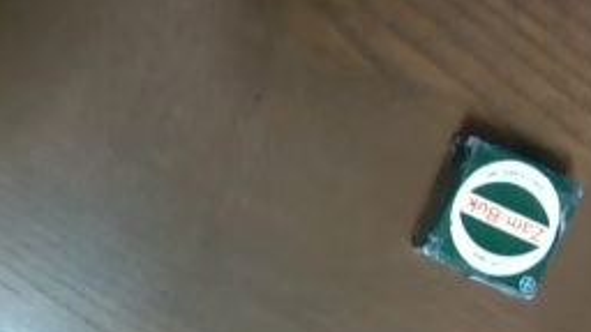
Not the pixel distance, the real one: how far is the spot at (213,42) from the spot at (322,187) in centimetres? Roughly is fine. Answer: approx. 9 cm
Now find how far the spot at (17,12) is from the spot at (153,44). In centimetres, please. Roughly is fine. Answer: approx. 7 cm
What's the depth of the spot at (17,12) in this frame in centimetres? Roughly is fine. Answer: approx. 36 cm
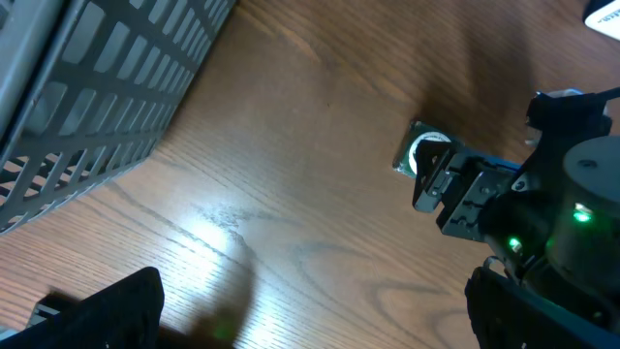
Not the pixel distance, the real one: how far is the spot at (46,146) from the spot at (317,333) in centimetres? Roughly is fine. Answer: approx. 36 cm
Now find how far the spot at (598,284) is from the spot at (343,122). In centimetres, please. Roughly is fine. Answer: approx. 28 cm
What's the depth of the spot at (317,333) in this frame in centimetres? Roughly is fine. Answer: approx. 41 cm
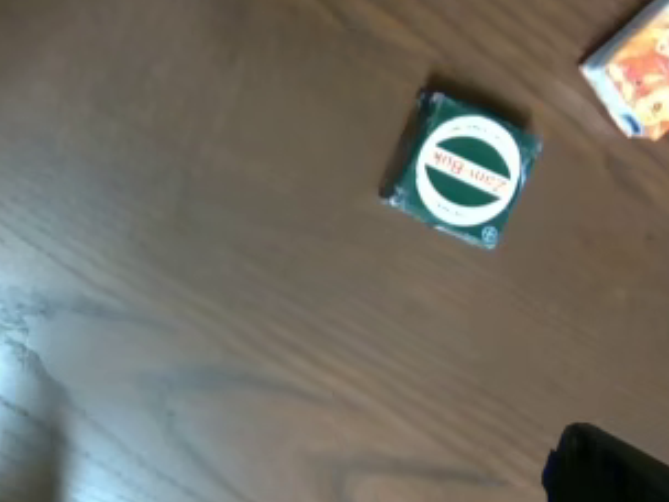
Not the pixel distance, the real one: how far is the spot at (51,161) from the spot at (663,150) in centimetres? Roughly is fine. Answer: approx. 34 cm
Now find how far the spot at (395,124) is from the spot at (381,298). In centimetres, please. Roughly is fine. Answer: approx. 10 cm
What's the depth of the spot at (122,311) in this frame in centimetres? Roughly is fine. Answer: approx. 37 cm
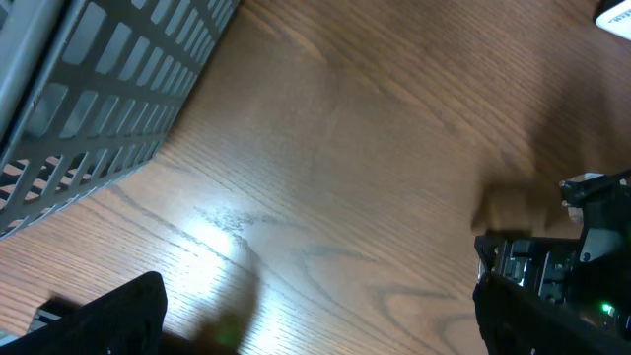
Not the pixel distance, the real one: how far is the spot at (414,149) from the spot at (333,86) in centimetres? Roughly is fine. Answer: approx. 12 cm
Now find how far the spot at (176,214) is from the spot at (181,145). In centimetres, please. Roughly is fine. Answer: approx. 8 cm
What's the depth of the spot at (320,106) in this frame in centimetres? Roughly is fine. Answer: approx. 37 cm
